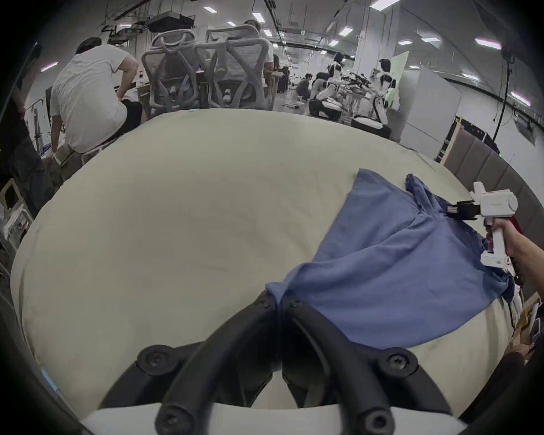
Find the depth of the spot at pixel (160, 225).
22.1 centimetres
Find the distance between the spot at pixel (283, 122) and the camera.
63.9 centimetres
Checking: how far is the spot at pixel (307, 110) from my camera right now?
338.1 centimetres
